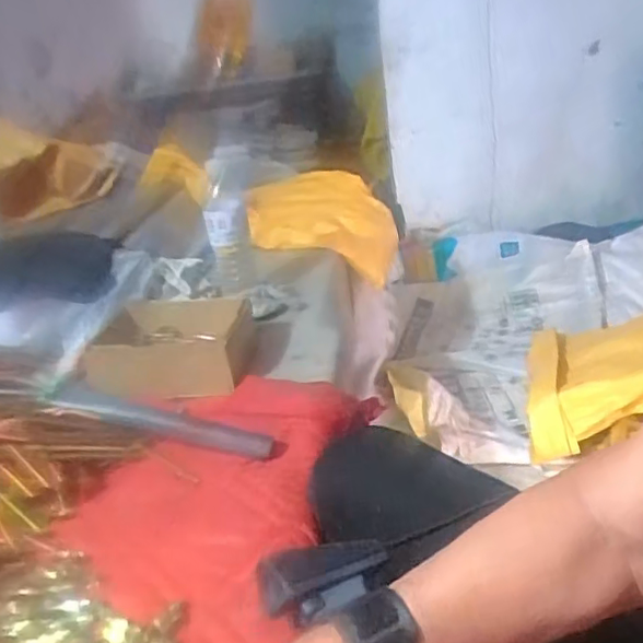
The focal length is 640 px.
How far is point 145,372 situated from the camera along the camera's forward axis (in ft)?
2.52

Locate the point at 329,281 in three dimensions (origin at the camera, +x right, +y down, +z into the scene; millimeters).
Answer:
(16, -77, 1235)

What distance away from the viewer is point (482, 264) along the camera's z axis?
1.89 meters

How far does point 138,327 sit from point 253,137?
1.82 meters

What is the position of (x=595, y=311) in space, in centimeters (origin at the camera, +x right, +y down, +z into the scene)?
(71.2, -2.7, 166.1)

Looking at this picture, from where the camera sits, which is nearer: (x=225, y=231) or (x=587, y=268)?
(x=225, y=231)

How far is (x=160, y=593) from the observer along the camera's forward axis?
49.3cm

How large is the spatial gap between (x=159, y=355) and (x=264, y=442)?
0.20 meters

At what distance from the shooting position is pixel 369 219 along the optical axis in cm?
133.4

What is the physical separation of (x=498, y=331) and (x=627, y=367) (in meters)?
0.51

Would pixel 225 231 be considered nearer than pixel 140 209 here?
Yes

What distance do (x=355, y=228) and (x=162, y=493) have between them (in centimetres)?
80.5

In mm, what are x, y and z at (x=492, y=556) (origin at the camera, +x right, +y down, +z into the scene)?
(89, 122, 333)

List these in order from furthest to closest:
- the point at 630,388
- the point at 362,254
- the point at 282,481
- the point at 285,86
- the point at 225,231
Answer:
the point at 285,86, the point at 362,254, the point at 630,388, the point at 225,231, the point at 282,481

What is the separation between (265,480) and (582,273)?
128.6cm

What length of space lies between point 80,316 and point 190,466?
0.42m

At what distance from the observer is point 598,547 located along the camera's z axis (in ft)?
1.12

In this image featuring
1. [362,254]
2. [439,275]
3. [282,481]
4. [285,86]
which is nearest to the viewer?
[282,481]

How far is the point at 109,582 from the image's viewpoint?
1.680 feet

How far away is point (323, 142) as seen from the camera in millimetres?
2684

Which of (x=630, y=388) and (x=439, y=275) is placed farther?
(x=439, y=275)

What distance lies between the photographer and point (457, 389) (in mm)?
1442

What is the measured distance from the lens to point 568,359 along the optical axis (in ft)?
4.00
